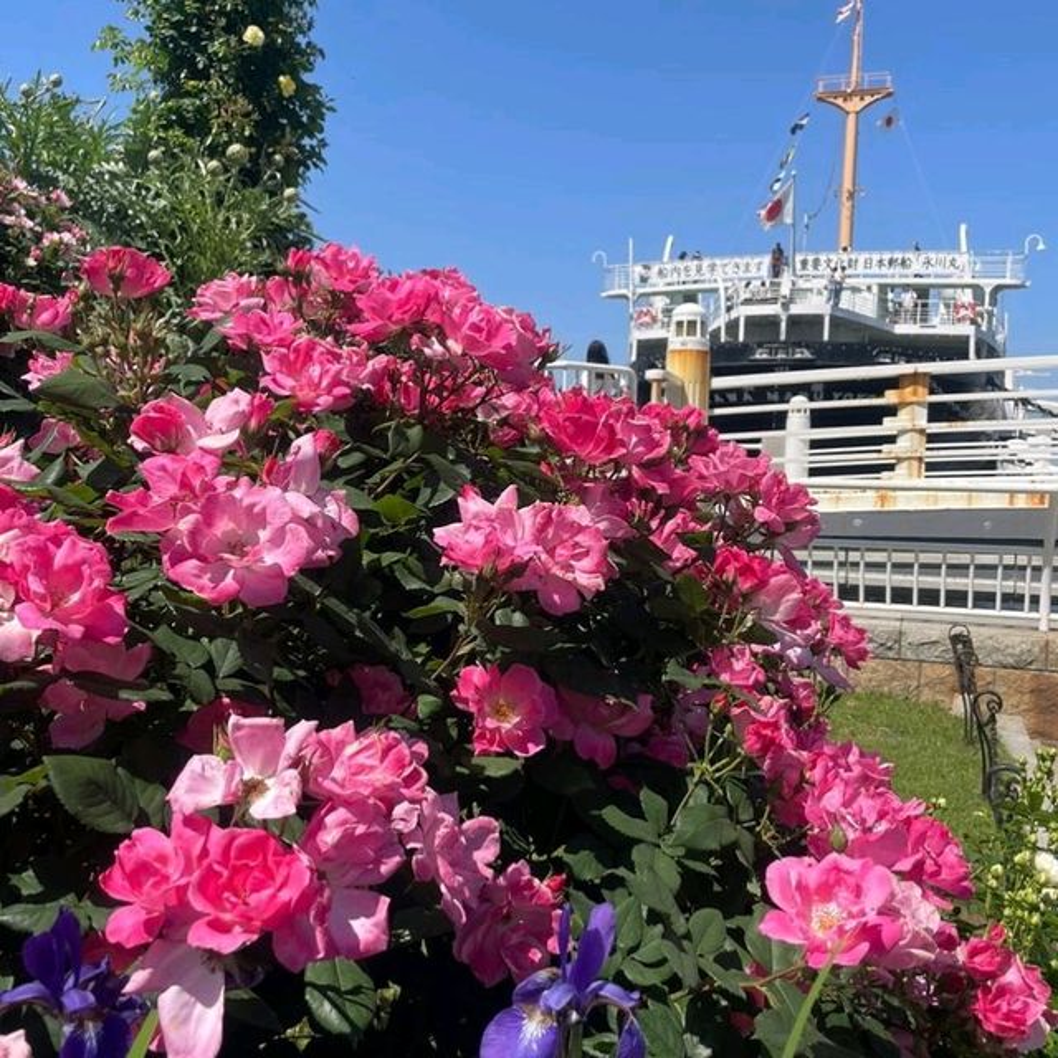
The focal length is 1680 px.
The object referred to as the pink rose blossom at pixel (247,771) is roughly 8cm long.
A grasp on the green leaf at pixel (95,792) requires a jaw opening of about 3cm.
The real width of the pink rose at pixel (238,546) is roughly 7cm.
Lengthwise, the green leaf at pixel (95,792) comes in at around 5cm.
